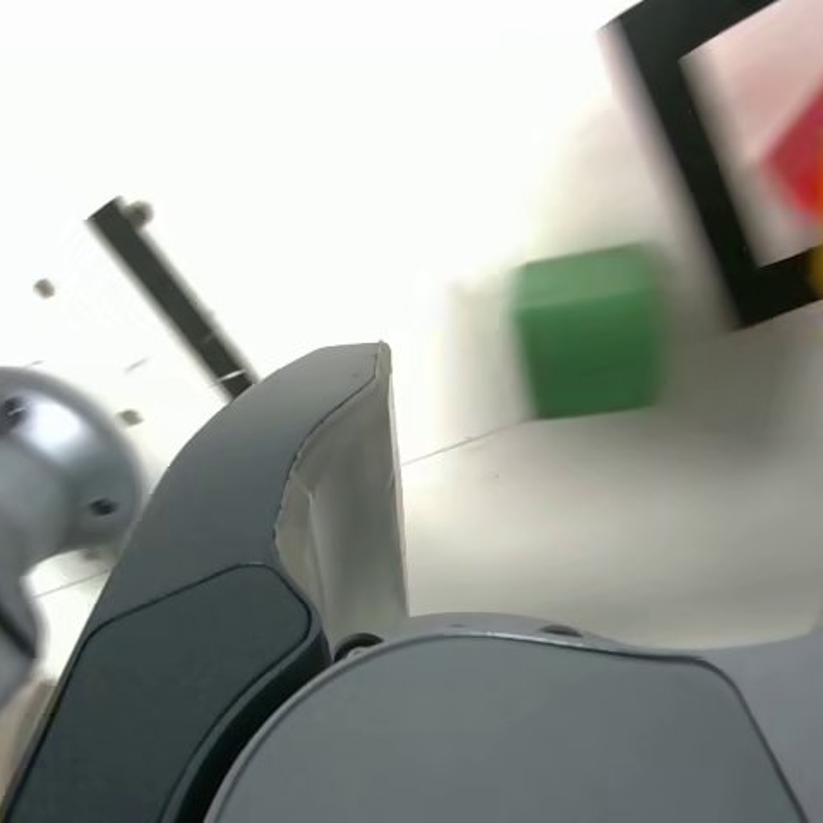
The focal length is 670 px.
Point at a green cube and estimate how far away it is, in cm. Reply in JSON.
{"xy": [585, 309], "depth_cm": 19.4}
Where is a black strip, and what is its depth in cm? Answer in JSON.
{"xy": [227, 369], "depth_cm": 28.1}
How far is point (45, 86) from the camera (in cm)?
23.4
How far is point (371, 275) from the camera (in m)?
0.244
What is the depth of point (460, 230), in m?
0.227
